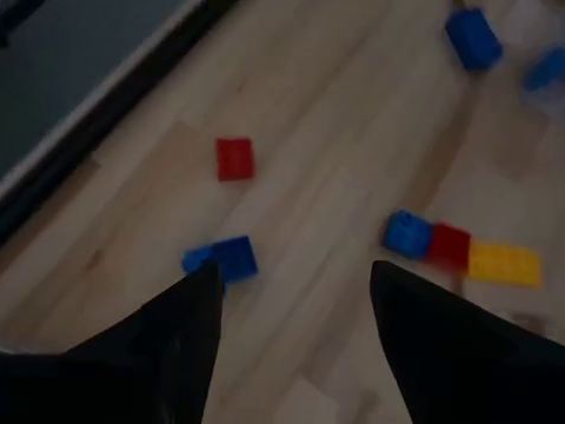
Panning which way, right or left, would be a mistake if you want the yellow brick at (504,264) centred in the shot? left
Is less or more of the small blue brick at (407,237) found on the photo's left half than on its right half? less
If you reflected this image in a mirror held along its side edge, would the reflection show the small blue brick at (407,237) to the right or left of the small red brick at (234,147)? left
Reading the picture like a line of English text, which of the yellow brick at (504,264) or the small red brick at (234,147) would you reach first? the small red brick
